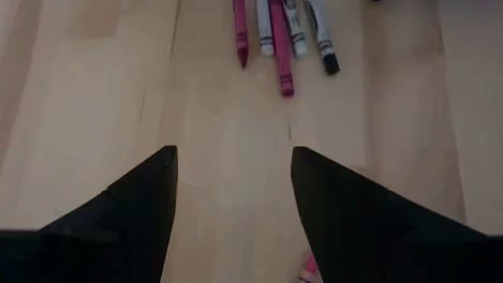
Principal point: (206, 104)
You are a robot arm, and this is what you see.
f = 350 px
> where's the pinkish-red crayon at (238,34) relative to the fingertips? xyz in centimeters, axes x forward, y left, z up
[13.3, -1.2, 6.7]
